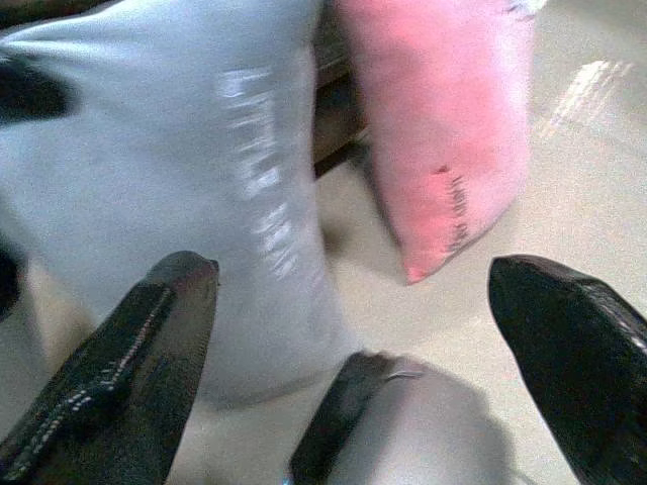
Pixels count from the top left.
> Find the depth of pixel (417,16).
A: 5 in
B: 9 in
C: 14 in
D: 23 in
C: 14 in
> Depth reading at pixel (72,173)?
A: 8 in
B: 20 in
C: 13 in
A: 8 in
> Report the depth value at pixel (549,376).
A: 6 in
B: 3 in
B: 3 in
